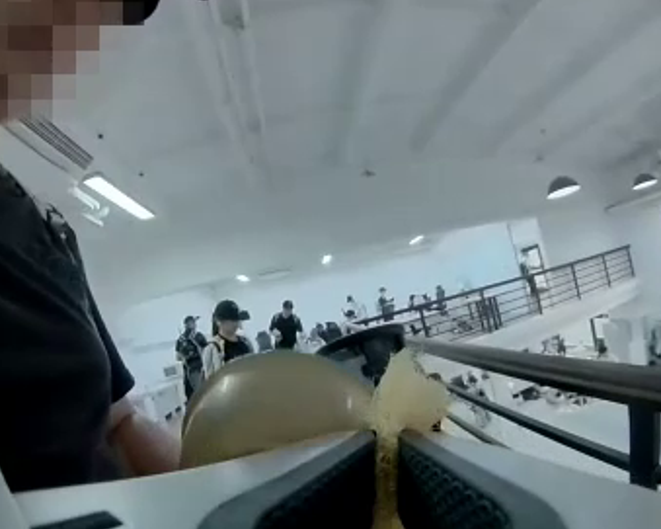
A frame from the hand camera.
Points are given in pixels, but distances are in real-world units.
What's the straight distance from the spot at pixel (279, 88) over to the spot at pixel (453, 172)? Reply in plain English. That's roughly 323 cm.
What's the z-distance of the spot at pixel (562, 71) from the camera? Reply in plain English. Maybe 280 cm.
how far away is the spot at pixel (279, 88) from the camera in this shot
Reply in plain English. It's 293 cm away.
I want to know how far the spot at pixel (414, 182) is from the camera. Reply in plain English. It's roughly 474 cm from the lens.
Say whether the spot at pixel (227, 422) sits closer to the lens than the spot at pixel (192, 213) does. yes
